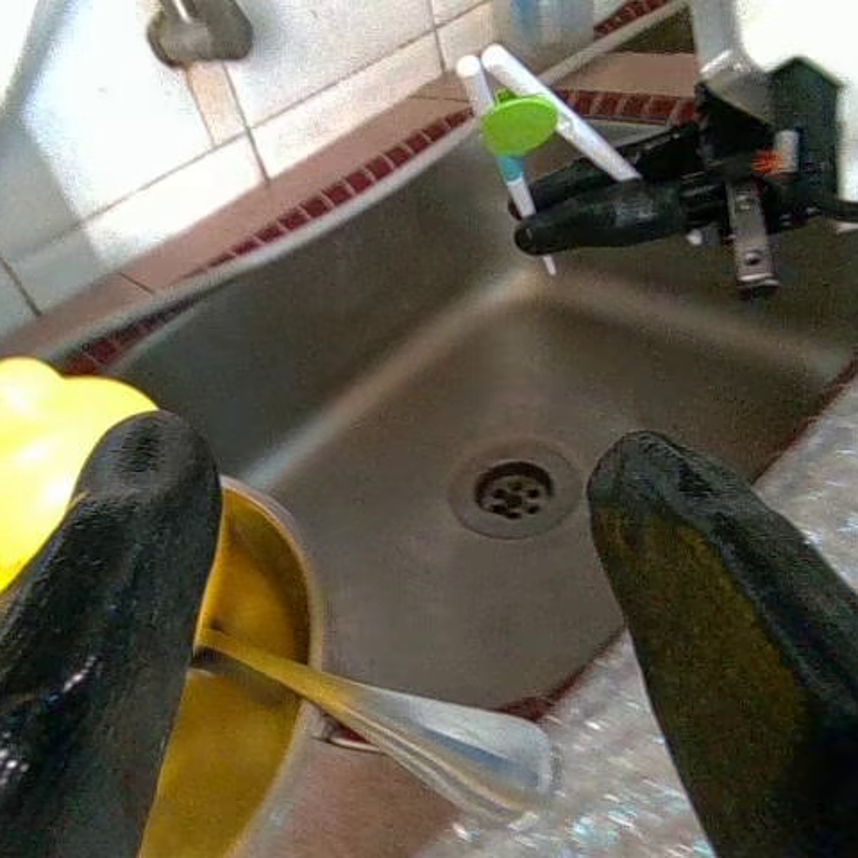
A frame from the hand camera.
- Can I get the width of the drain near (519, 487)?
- Around 8.3cm, I'd say.
